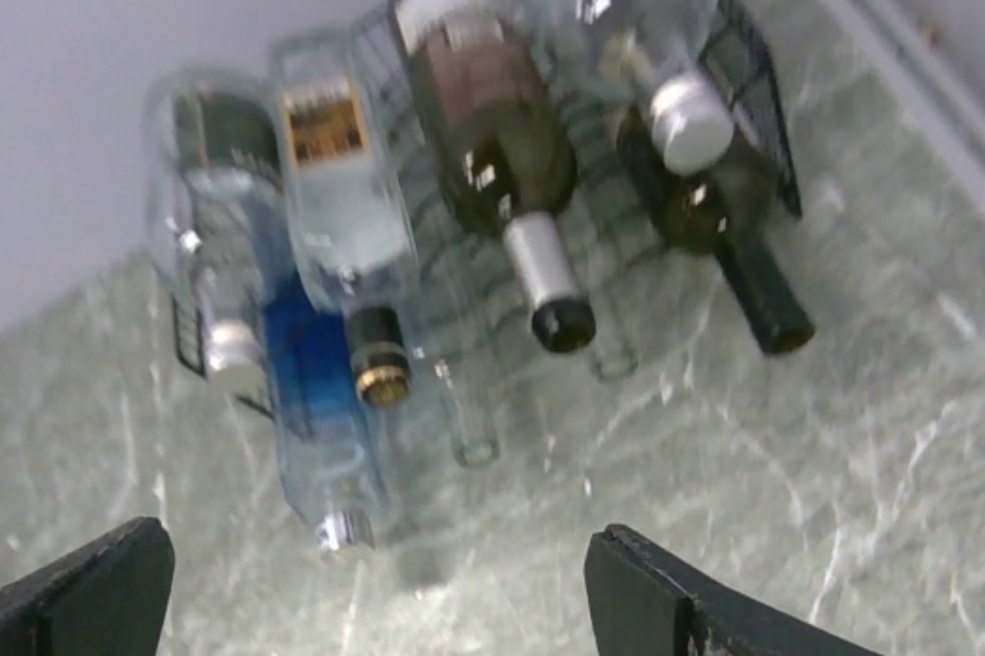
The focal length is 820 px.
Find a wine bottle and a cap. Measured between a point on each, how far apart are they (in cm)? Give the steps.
Wine bottle: at (707, 209), depth: about 46.6 cm
Cap: at (690, 124), depth: about 37.1 cm
Offset in the image plane: about 4.4 cm
Depth offset = 46.6 - 37.1 = 9.5 cm
Total distance = sqrt(offset in the image plane^2 + depth offset^2) = sqrt(4.4^2 + 9.5^2) = 10.5 cm
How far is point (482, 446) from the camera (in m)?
0.550
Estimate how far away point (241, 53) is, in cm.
67.7
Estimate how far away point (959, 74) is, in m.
0.519
